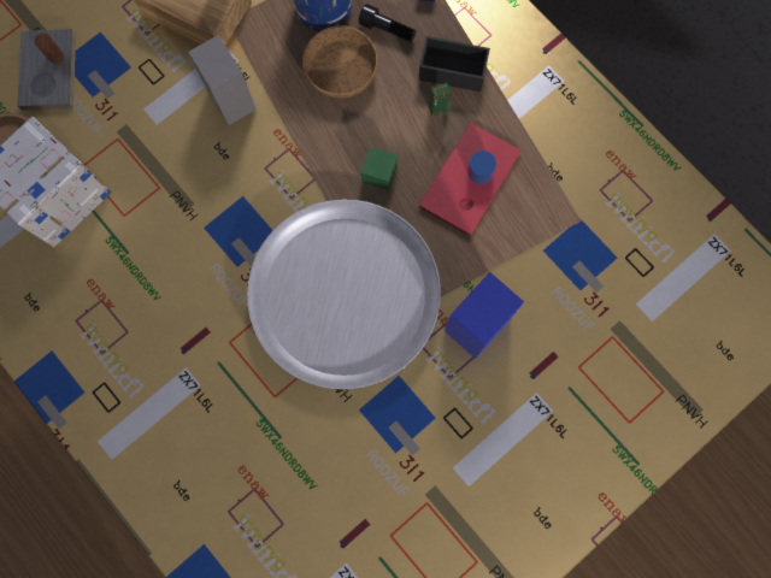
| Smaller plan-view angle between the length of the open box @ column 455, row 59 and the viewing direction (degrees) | 74 |
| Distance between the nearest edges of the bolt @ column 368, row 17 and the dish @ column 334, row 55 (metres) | 0.015 |
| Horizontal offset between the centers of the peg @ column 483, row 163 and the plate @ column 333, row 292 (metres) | 0.204 |
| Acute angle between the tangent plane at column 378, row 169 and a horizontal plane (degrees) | 0 |
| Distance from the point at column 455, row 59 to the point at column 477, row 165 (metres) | 0.145 |
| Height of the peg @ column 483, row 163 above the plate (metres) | 0.027 |
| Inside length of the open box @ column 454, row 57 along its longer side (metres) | 0.067 |
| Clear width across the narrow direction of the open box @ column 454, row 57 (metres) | 0.033 |
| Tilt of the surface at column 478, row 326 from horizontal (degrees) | 0 |
